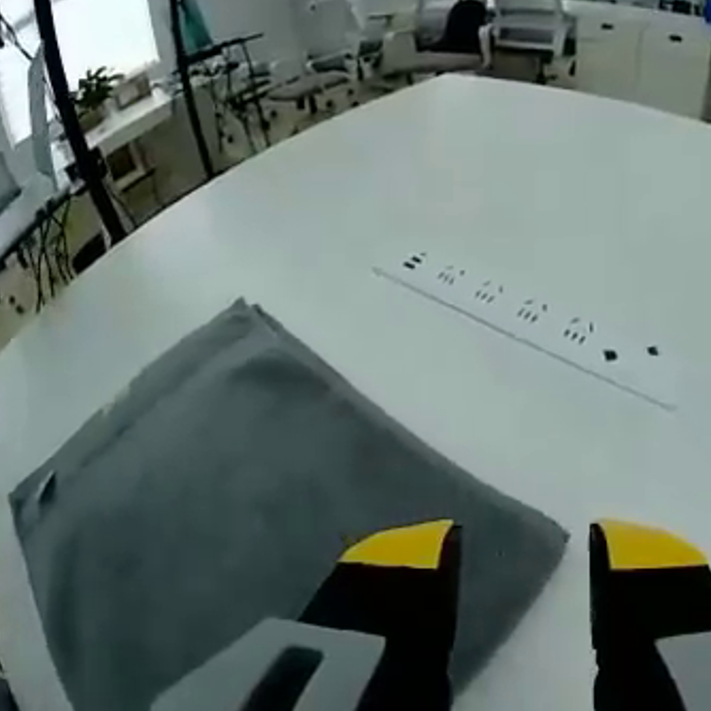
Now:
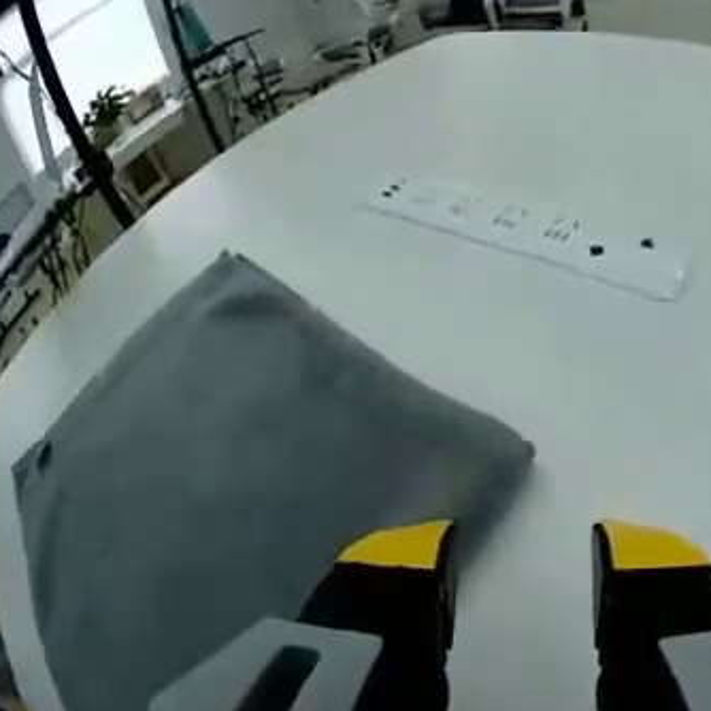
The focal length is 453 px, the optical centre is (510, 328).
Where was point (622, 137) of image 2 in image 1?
[627, 228]
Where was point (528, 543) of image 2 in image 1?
[557, 610]
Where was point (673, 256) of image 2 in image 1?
[675, 363]
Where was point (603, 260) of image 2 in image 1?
[616, 365]
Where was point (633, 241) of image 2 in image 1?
[641, 348]
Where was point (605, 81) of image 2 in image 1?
[609, 159]
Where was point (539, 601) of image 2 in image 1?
[567, 654]
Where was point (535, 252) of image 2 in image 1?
[552, 348]
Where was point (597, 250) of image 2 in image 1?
[610, 354]
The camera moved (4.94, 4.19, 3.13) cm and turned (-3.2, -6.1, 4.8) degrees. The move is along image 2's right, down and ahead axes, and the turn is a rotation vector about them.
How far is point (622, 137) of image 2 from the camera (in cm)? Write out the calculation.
Same point in image 1: (627, 228)
Lens distortion: too large to triangulate
Depth ≈ 38.7 cm
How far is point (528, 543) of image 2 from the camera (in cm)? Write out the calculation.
Same point in image 1: (557, 610)
Lens distortion: too large to triangulate
Depth ≈ 17.1 cm
